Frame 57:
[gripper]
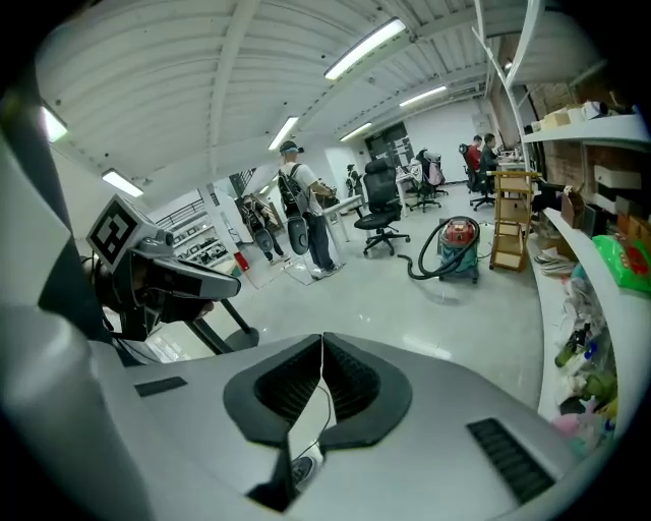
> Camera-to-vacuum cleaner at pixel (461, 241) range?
Roughly 3.0 ft.
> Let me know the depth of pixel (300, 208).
Roughly 5.6 ft.
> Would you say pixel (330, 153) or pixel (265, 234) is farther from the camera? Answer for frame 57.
Pixel (330, 153).
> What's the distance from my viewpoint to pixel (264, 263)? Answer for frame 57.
Roughly 12.2 ft.
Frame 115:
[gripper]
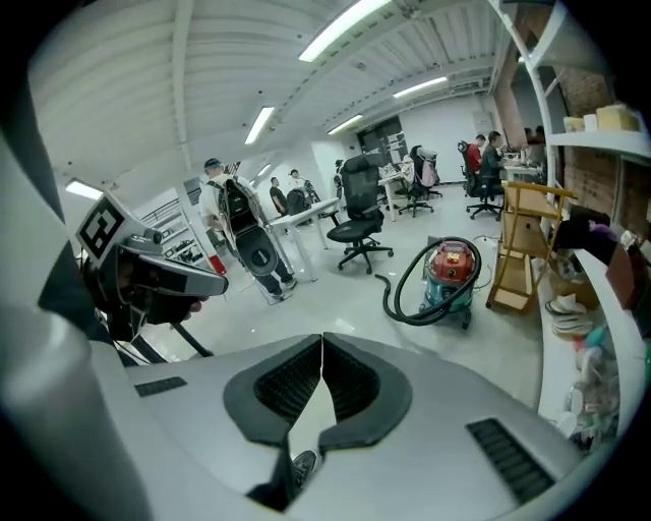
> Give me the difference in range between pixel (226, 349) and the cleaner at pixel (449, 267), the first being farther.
Roughly 1.9 ft.
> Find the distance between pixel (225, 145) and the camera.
Roughly 9.4 ft.
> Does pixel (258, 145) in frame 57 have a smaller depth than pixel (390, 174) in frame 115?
No.
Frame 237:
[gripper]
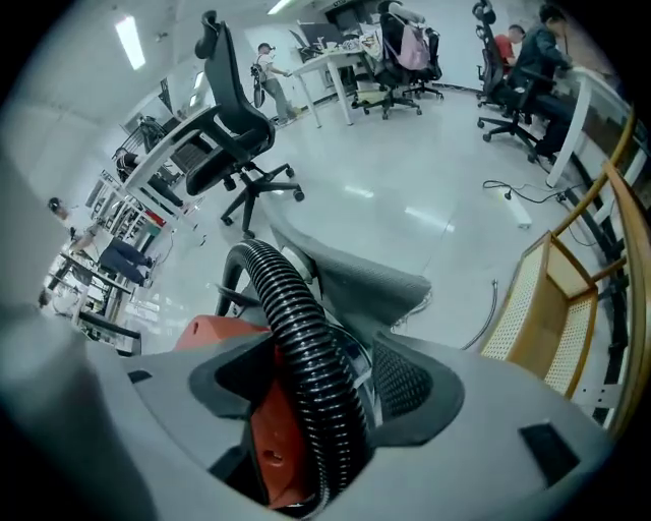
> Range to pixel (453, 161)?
Roughly 2.2 ft.
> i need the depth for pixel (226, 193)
Roughly 4.9 ft.
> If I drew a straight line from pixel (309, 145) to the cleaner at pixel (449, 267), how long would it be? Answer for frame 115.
Roughly 16.4 ft.
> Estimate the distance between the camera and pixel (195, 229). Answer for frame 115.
Roughly 11.0 ft.
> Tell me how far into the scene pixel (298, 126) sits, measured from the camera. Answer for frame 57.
Roughly 10.1 ft.
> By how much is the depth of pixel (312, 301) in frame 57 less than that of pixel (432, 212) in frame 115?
2.6 ft.
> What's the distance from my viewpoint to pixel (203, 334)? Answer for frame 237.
Roughly 0.3 ft.
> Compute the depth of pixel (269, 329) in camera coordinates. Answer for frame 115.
Roughly 4.5 ft.
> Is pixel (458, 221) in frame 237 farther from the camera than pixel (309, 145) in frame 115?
No.
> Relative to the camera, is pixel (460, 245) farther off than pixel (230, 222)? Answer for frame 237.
No.
